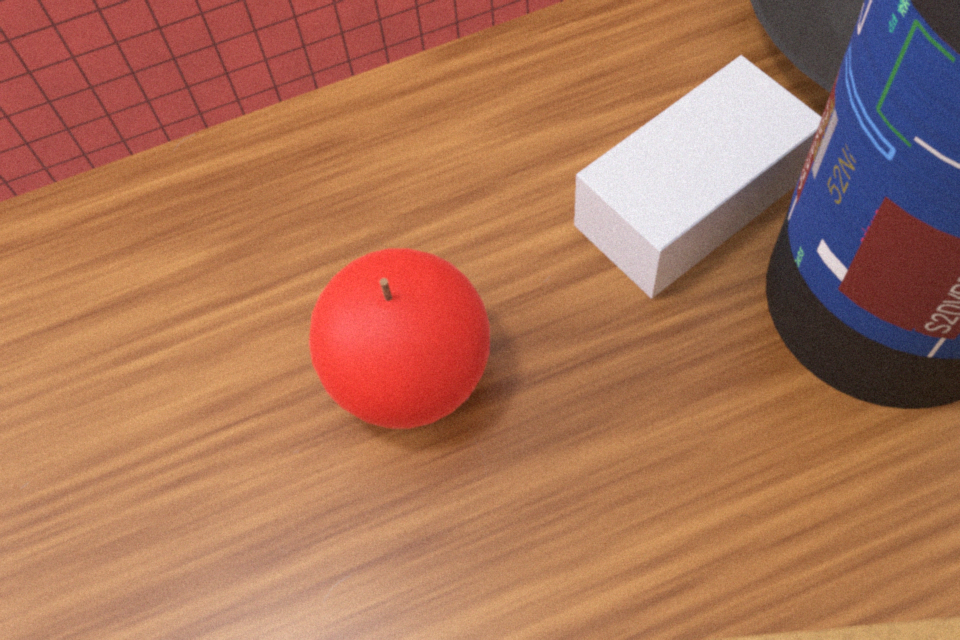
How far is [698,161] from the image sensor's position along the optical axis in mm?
353

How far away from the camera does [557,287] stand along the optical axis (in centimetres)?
37.2

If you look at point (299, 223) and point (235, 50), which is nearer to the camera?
point (299, 223)

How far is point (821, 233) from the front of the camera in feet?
0.98

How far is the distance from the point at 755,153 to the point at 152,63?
0.55 m

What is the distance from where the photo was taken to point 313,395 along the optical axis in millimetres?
358

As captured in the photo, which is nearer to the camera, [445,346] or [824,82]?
[445,346]

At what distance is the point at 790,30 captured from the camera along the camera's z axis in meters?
0.40

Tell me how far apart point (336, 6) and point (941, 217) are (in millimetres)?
615

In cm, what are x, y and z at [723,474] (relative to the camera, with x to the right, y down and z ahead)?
(8.1, 5.1, 33.5)

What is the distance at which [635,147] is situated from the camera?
358mm

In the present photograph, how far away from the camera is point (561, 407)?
350mm

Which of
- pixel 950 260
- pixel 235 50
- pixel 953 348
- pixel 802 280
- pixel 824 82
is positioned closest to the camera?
pixel 950 260

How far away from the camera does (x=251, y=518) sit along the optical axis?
13.32 inches

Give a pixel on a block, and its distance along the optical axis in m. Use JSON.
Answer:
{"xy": [694, 174], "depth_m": 0.351}

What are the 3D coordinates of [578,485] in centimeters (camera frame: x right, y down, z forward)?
(3.3, 5.5, 33.7)

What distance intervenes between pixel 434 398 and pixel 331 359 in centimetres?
3.4

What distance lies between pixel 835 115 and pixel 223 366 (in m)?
0.22
